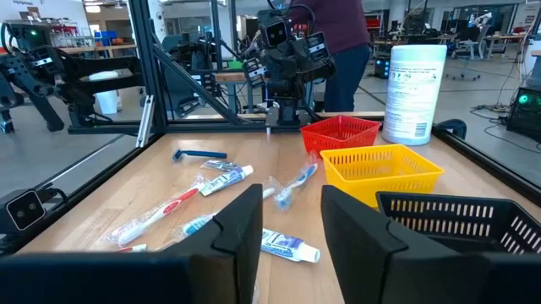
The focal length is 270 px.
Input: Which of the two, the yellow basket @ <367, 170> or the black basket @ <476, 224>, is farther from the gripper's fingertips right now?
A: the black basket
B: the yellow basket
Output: B
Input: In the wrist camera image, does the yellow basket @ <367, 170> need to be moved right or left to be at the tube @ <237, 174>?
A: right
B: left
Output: B
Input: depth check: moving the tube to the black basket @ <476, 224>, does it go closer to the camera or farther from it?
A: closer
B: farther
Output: A
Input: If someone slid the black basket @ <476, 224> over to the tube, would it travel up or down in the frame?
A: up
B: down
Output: A
